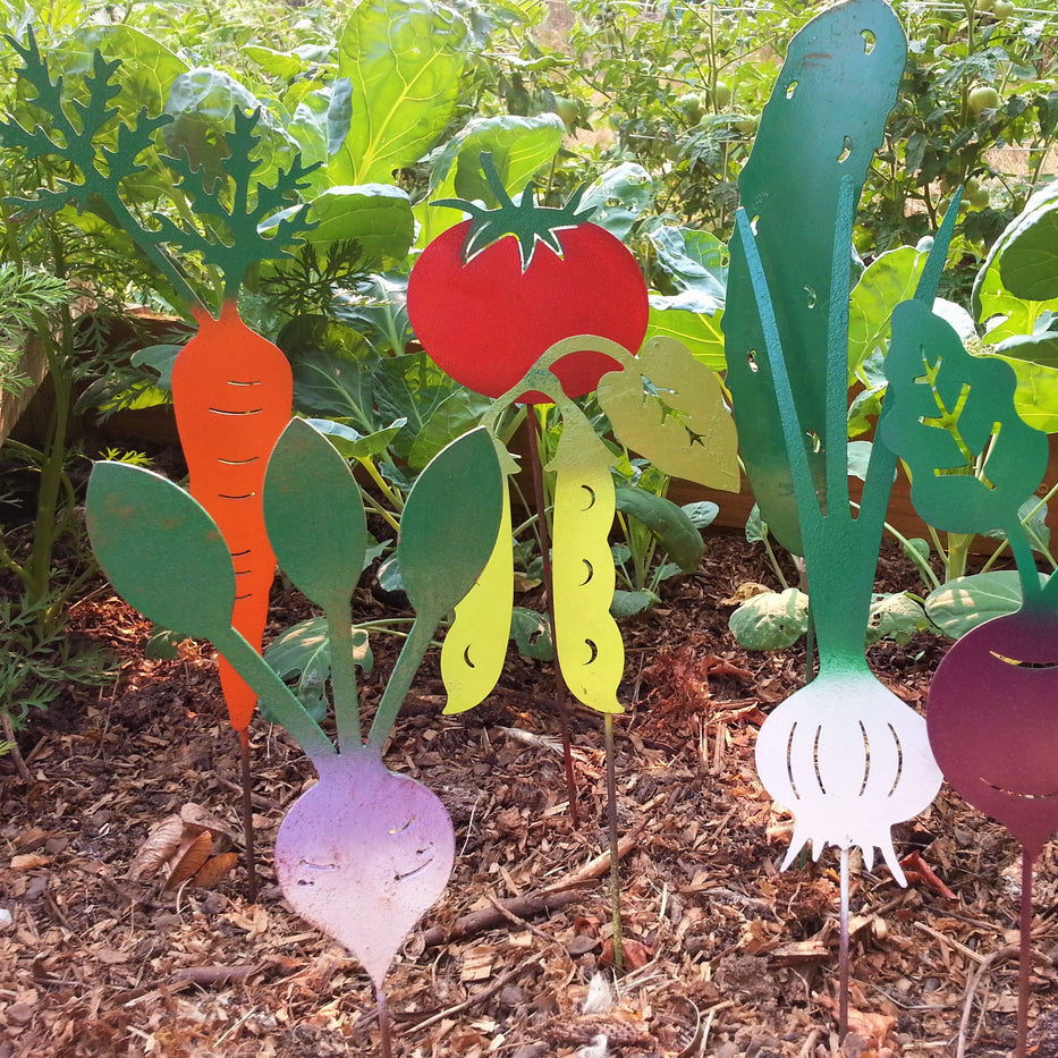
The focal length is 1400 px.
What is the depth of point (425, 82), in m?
1.000
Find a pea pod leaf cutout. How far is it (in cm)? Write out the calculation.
Position in the image: (585, 565)
Opposite edges: (574, 408), (593, 709)
Size in pixels = √((593 − 574)² + (709 − 408)²) = 302 px
Real size ≈ 14.8 cm
Depth = focal length × real size ÷ size in pixels = 1400 × 14.8 ÷ 302 = 68.6 cm
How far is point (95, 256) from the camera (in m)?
0.950
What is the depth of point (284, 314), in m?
0.938
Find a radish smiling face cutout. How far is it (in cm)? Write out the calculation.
Position in the image: (365, 857)
Opposite edges: (362, 752), (379, 987)
Size in pixels = √((379 − 362)² + (987 − 752)²) = 236 px
Real size ≈ 10.5 cm
Depth = focal length × real size ÷ size in pixels = 1400 × 10.5 ÷ 236 = 62.3 cm
